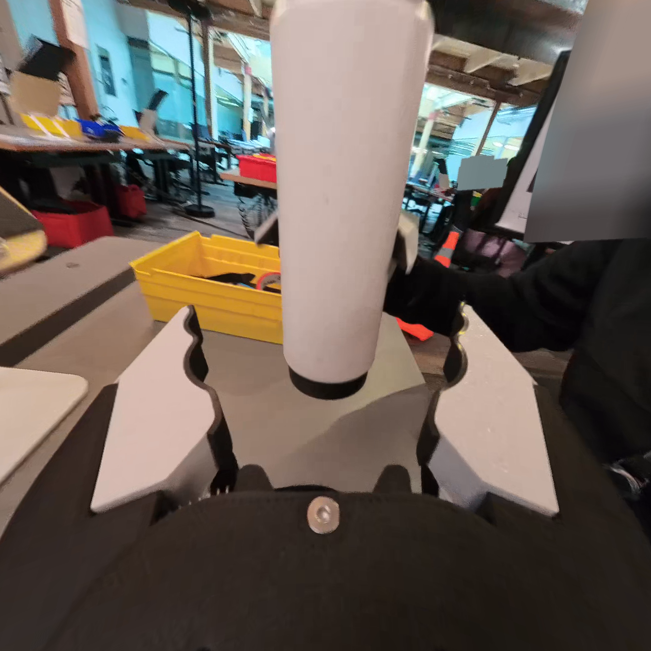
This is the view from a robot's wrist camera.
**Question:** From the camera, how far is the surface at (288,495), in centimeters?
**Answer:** Estimated at 5.2 cm.

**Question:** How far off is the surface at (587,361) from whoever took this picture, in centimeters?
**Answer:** About 29.5 cm.

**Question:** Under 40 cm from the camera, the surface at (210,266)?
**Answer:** No

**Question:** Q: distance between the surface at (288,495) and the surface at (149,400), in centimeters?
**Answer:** About 5.0 cm.

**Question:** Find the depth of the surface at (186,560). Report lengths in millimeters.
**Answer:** The depth is 44 mm.

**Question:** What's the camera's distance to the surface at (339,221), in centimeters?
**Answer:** 13.3 cm or so.

